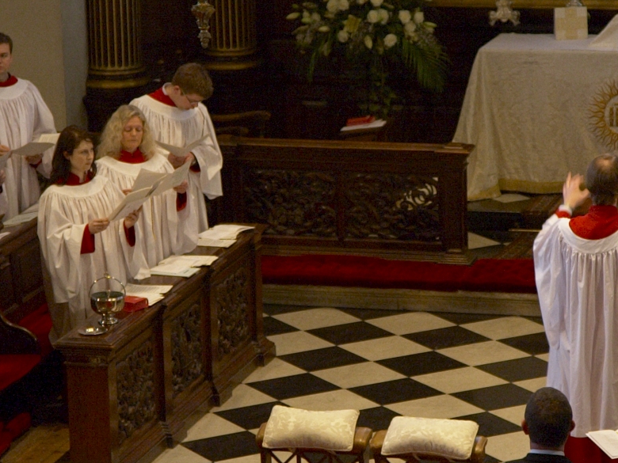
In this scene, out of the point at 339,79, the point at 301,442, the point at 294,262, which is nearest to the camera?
the point at 301,442

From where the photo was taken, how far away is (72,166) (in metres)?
17.2

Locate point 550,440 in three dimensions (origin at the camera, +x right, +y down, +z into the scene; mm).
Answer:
(751, 651, 9966)

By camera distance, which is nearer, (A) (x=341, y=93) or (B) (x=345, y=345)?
(B) (x=345, y=345)

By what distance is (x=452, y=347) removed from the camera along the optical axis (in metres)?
19.7

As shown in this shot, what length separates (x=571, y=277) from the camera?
1452cm

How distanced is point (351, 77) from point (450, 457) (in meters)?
13.3

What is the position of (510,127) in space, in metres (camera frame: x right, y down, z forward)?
(1.56, -0.80, 24.74)

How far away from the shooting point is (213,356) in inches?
710

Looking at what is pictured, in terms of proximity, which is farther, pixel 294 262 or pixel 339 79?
pixel 339 79

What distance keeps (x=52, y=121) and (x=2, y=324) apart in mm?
4893

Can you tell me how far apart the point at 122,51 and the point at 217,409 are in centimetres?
732

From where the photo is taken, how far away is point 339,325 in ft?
67.6

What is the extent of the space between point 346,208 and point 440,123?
478 cm

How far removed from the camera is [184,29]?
2677cm

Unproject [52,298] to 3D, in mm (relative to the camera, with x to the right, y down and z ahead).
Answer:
(-1362, 358, 17063)

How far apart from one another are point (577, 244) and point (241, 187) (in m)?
8.16

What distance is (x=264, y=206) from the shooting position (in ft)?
73.6

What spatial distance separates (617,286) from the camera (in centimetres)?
1441

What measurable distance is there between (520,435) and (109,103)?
27.6 feet

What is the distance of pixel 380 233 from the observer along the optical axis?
72.5ft

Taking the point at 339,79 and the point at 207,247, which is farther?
the point at 339,79

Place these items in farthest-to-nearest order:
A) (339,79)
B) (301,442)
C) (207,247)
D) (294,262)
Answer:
(339,79)
(294,262)
(207,247)
(301,442)
